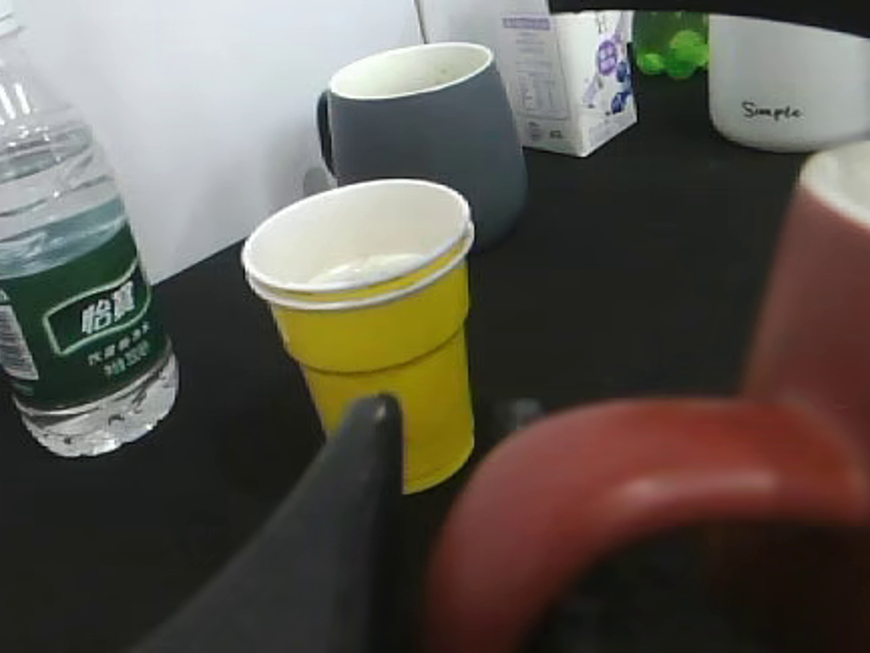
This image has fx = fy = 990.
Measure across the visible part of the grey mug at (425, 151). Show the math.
Real size ≈ 9.2 cm
Edge pixels: (333, 177), (515, 127)
Size in pixels = √((515 − 333)² + (177 − 127)²) = 189 px
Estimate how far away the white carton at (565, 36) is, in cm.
56.1
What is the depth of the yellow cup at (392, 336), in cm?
30.7
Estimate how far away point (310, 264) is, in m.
0.33
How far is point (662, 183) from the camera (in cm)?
49.4
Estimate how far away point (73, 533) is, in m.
0.33
